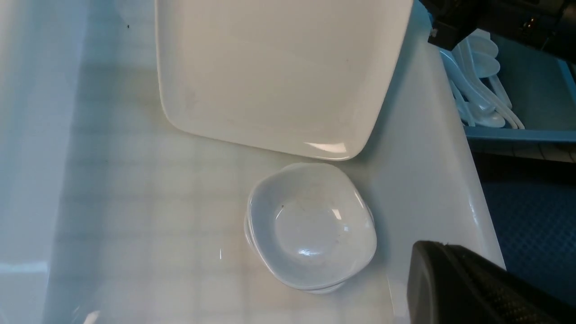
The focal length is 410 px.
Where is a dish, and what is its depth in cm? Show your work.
Pixel: (311, 225)
Opposite edges: (274, 174), (346, 279)
Size in pixels = sqrt((346 - 274)^2 + (279 - 174)^2) = 127 px
Actual size ≈ 13.3 cm
Depth = focal length * actual size / size in pixels = 410 * 13.3 / 127 = 42.9 cm
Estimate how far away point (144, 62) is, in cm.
49.5
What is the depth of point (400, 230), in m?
0.426
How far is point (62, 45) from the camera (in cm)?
41.9
